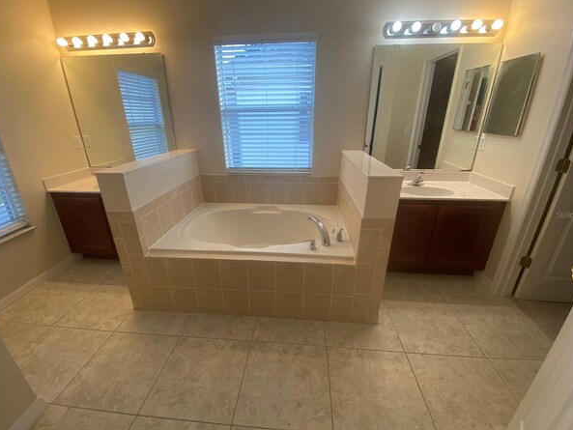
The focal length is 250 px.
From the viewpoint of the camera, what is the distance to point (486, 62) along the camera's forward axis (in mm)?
2071

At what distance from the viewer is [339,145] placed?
2360mm

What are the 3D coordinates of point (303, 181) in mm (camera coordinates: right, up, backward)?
(168, 333, -2493)

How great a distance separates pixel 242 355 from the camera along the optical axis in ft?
4.97

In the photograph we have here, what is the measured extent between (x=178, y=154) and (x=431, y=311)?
2.39 m

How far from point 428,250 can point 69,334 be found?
2.70 m

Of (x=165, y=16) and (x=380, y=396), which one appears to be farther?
(x=165, y=16)

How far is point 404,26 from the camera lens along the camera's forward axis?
1.96 metres

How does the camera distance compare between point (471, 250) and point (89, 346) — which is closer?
point (89, 346)

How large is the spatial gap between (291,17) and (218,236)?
1944mm

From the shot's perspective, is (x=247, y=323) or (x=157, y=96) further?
(x=157, y=96)

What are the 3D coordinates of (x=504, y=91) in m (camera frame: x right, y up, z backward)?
(1.68, 0.95, -1.97)

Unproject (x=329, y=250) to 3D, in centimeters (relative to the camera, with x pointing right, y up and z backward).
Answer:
(29, -24, -172)

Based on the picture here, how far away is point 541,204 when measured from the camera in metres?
1.72

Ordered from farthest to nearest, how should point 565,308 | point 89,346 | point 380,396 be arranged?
1. point 565,308
2. point 89,346
3. point 380,396

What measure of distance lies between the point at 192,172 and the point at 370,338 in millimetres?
2037

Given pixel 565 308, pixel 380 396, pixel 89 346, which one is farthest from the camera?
pixel 565 308

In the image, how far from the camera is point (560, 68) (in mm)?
1535

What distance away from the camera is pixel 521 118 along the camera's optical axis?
1.80m

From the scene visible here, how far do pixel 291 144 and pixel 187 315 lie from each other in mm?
1696

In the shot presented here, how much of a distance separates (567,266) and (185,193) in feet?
9.88

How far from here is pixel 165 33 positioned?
7.02ft

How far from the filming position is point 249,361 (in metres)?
1.47
